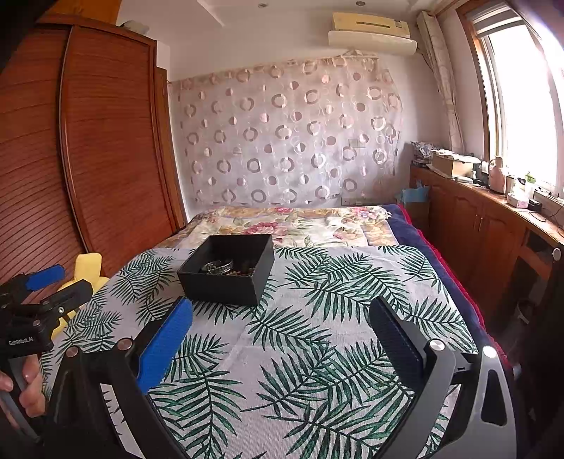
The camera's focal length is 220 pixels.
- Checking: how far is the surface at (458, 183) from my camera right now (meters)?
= 1.098
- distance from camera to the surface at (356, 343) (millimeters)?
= 226
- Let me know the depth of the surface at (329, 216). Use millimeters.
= 1361
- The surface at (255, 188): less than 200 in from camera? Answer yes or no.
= Yes.
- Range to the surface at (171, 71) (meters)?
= 1.677
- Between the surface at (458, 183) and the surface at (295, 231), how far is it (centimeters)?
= 120.9
